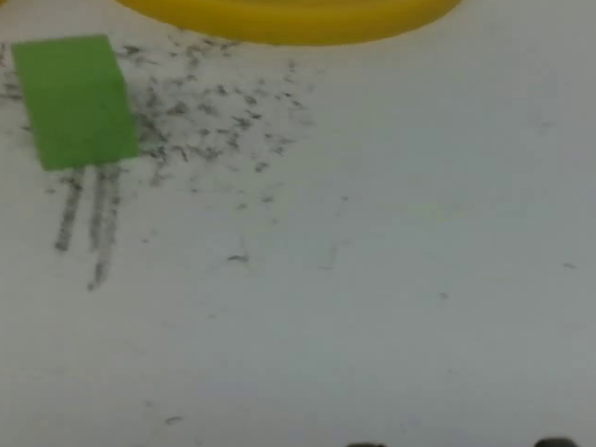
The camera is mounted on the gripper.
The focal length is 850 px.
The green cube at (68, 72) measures 3cm across.
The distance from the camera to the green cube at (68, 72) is 31cm.
